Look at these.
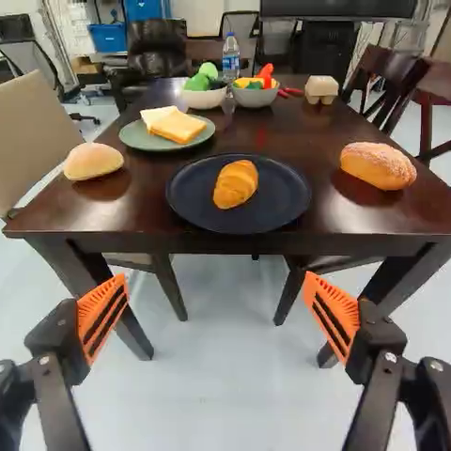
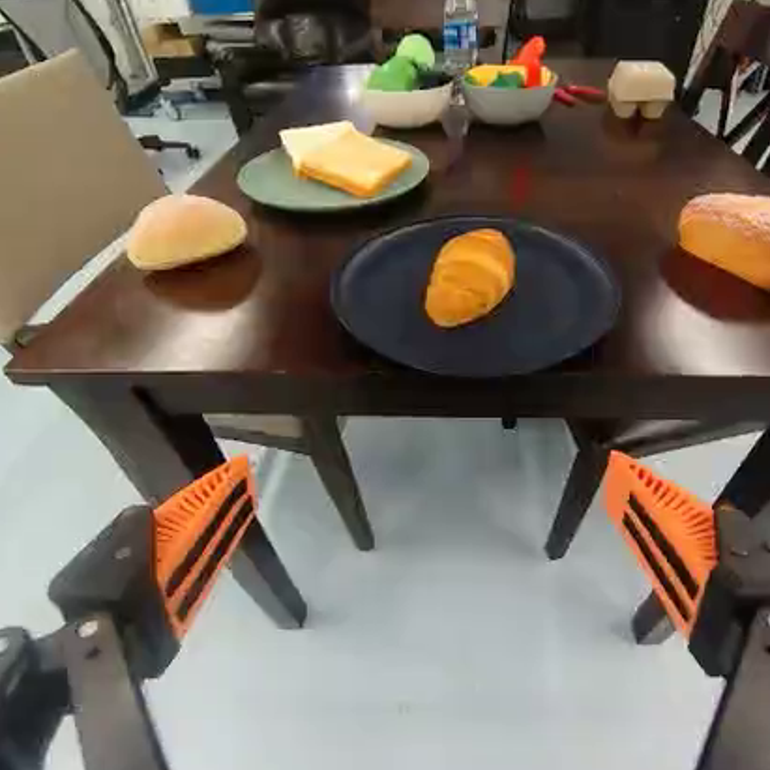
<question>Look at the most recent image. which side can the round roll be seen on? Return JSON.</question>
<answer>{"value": "right"}</answer>
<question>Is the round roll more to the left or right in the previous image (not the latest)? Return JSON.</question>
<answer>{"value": "right"}</answer>
